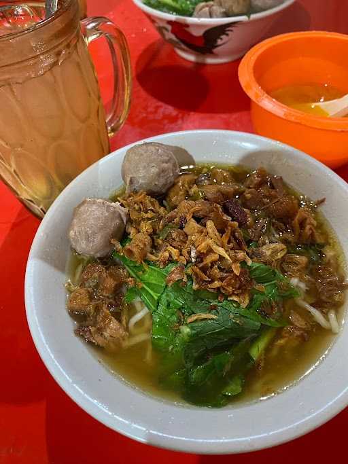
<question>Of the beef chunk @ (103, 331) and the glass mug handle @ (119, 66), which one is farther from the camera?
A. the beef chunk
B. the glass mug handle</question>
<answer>B</answer>
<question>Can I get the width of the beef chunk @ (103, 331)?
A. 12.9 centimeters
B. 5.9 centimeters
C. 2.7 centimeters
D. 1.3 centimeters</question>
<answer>C</answer>
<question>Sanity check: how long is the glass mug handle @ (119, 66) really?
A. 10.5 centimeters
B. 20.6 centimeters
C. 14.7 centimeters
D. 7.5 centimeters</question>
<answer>D</answer>
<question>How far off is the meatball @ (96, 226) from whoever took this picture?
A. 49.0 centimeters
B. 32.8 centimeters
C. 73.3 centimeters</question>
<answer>B</answer>
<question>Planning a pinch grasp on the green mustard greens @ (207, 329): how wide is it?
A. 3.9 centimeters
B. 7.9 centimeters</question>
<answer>B</answer>
